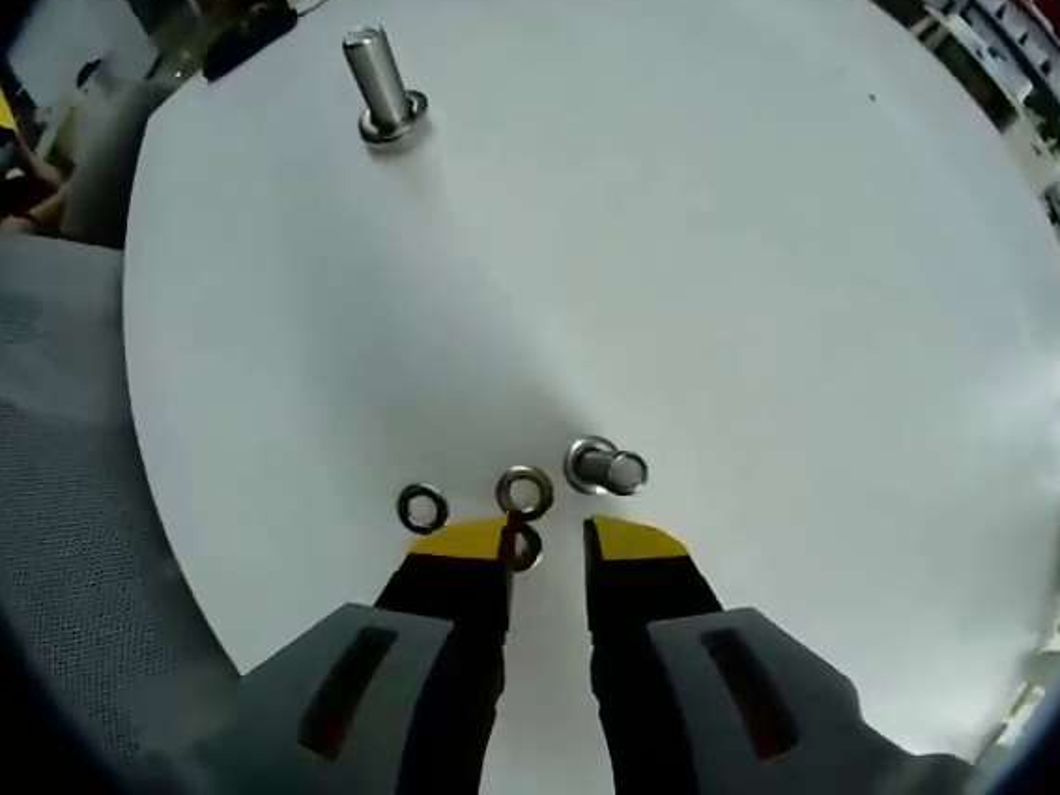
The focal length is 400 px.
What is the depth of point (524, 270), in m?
0.153
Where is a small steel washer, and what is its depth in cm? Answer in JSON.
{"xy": [516, 476], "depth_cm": 13.2}
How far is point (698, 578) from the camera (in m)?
0.072
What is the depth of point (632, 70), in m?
0.188
